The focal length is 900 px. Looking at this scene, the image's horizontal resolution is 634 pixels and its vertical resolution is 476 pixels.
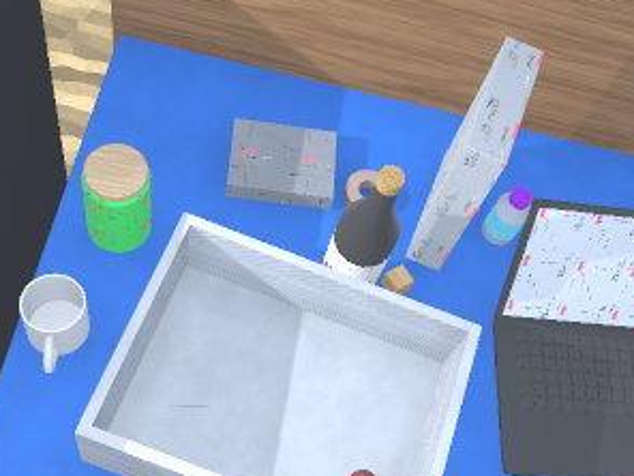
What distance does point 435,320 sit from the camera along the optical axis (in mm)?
1121

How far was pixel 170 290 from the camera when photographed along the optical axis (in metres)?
1.170

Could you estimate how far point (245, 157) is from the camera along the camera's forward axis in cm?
128.4

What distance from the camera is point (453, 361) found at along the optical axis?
3.783ft

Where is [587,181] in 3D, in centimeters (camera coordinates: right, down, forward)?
(42.9, -8.9, 140.7)

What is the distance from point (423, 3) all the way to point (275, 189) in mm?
329

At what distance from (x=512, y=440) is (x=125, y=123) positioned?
27.72 inches

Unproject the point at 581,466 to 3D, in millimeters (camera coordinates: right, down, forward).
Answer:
(348, 300, 1172)

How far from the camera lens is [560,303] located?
1.241 m

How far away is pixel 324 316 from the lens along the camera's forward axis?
121.7 cm

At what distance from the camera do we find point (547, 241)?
1179 millimetres

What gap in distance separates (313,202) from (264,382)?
27.6cm

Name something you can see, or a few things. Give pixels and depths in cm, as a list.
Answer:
- jar (116, 198): 109.5 cm

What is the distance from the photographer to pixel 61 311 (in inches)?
45.92

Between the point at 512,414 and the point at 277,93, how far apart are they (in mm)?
594
